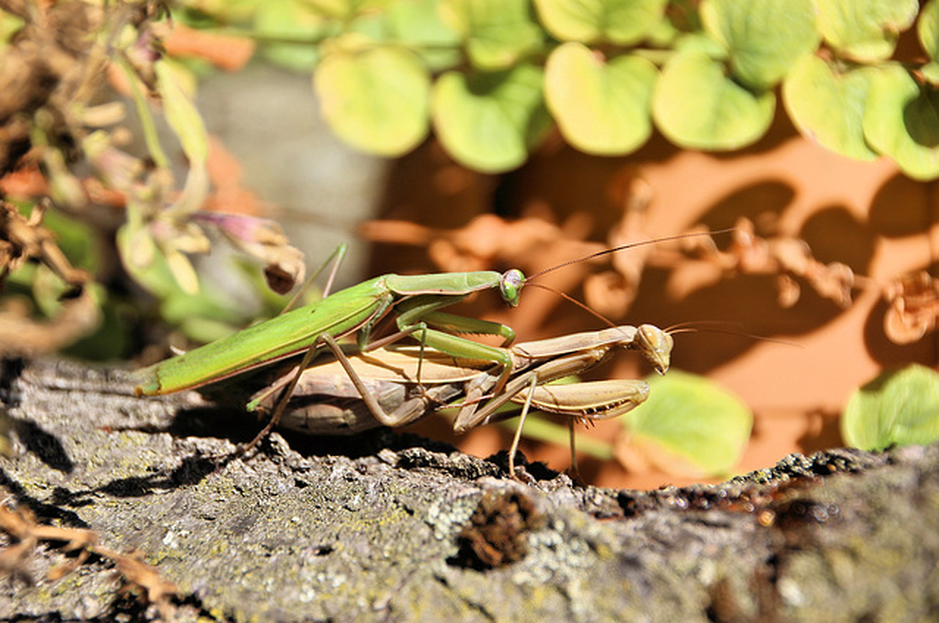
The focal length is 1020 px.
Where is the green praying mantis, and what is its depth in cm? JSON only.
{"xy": [360, 323], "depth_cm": 16.1}
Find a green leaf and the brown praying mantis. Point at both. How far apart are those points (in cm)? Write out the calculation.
Green leaf: pixel (707, 106), depth ≈ 18.2 cm
Brown praying mantis: pixel (467, 386), depth ≈ 16.4 cm
Offset in the image plane ≈ 6.5 cm
Depth offset = 18.2 - 16.4 = 1.8 cm
Straight-line distance = √(offset in the image plane² + depth offset²) = √(6.5² + 1.8²) = 6.7 cm
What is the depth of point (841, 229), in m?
0.198
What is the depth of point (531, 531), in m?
0.121
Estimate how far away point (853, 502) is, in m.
0.115
